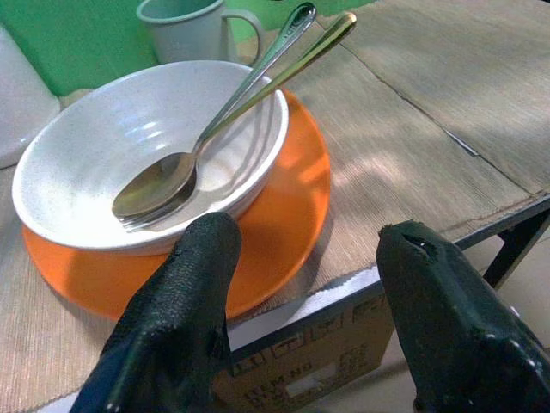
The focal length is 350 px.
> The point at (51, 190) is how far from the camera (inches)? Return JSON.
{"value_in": 8.0}
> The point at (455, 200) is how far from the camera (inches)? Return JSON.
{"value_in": 8.8}
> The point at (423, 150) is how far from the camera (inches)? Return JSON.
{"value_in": 10.1}
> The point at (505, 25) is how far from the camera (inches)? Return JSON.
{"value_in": 14.4}
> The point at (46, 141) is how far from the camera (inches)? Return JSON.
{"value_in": 8.4}
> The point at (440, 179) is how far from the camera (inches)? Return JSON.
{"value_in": 9.3}
